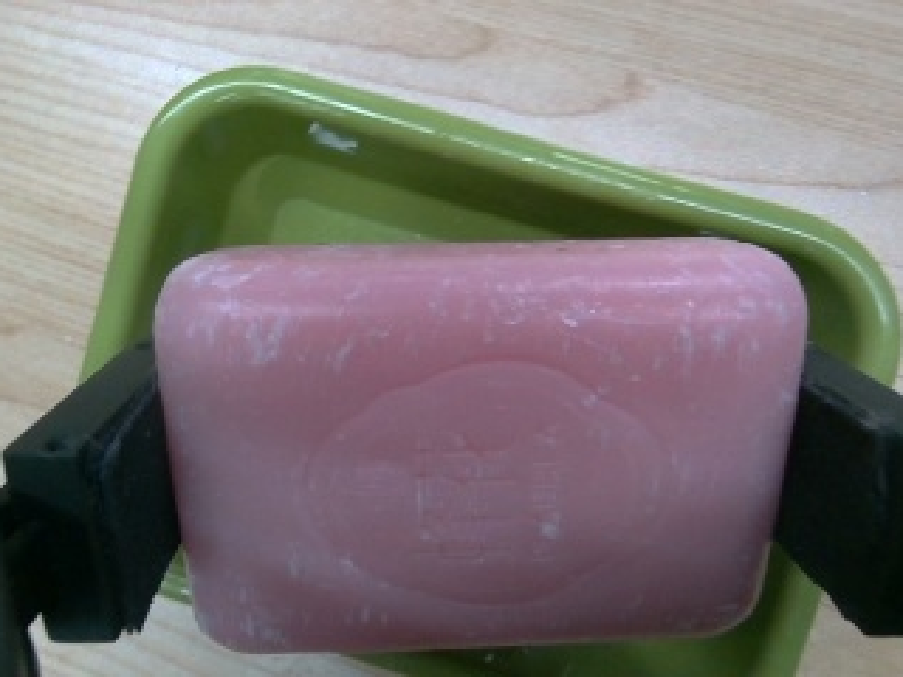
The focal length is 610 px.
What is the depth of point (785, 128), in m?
0.127
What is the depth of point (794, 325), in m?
0.068
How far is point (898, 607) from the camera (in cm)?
6.6
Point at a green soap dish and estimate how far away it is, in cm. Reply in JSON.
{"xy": [289, 159], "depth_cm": 11.8}
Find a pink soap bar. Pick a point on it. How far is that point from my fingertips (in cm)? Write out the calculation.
Where the fingertips would meet: at (478, 385), depth ≈ 11.2 cm
Pink soap bar: at (478, 421), depth ≈ 6.8 cm
Ahead = object depth − fingertip depth = 6.8 − 11.2 = -4.4 cm
Right of the fingertips ≈ -0.4 cm
Down from the fingertips ≈ 0.1 cm
Distance = √(ahead² + right² + down²) = √((-4.4)² + (-0.4)² + 0.1²) = 4.4 cm
